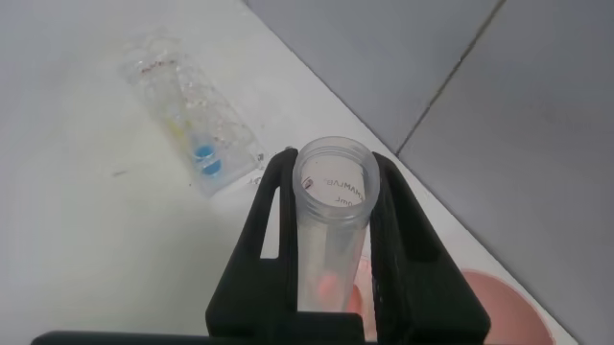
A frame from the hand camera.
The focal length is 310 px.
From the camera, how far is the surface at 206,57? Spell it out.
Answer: Fifty-four centimetres.
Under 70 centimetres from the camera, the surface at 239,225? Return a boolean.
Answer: True
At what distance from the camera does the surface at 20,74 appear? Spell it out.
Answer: Forty-eight centimetres.
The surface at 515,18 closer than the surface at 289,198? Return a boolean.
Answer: False
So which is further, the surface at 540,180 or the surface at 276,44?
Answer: The surface at 276,44.
